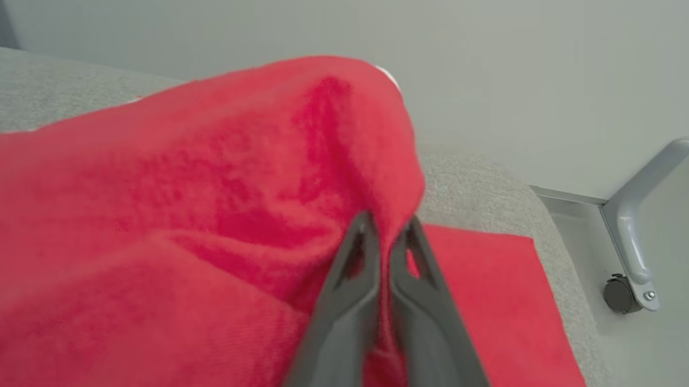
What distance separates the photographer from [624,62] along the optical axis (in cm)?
55.0

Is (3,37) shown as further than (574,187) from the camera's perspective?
No

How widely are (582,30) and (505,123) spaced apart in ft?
0.530

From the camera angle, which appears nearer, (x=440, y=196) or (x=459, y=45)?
(x=440, y=196)

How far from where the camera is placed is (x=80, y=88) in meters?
0.243

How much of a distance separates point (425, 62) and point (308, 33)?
0.152 meters

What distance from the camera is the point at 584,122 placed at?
0.630 metres

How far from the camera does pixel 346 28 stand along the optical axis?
52.1cm

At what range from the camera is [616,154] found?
2.240 feet

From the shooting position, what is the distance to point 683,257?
79.1cm

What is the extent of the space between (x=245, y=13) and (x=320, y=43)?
9.3cm

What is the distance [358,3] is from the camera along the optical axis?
0.499m

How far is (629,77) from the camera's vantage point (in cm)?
56.9

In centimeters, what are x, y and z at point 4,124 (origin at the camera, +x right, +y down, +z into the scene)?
(-15.9, -3.2, 20.9)

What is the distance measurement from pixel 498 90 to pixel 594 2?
15.2 cm

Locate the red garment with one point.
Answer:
(66, 270)

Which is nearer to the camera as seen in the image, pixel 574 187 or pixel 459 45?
pixel 459 45

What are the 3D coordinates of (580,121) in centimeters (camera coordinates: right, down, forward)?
(34.8, -10.7, 62.8)
